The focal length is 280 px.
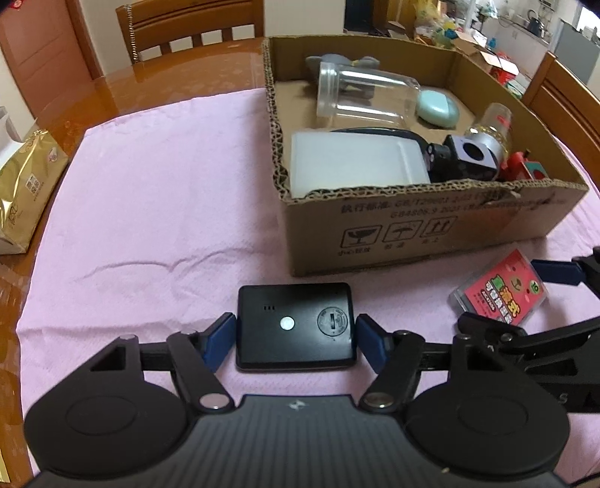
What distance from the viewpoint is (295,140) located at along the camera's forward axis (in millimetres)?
160

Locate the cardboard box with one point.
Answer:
(413, 233)

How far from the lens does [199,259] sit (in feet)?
0.60

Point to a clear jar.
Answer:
(360,94)

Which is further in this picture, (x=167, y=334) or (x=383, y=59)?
(x=383, y=59)

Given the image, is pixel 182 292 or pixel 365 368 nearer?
pixel 365 368

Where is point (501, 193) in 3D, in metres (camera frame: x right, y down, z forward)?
(0.115, -0.033, 0.123)

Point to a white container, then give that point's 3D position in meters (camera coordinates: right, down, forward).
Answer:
(356, 161), at (0.034, -0.052, 0.153)

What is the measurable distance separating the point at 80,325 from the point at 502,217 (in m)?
0.30

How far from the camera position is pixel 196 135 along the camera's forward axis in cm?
25.2

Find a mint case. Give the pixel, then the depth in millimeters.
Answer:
(437, 107), 230 millimeters

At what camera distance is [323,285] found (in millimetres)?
162

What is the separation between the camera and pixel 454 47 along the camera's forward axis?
6.899 feet

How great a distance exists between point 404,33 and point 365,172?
12.723 ft

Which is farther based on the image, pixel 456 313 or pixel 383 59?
pixel 383 59

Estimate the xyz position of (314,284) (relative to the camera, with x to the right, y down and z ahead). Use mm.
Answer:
(10, 18, 162)

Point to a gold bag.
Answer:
(26,188)

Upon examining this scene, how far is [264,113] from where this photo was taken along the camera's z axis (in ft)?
0.88

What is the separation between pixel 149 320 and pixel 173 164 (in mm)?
144

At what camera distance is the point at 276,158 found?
0.12 m

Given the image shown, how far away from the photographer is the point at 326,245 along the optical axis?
0.474 feet

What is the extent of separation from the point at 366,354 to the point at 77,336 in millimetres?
197
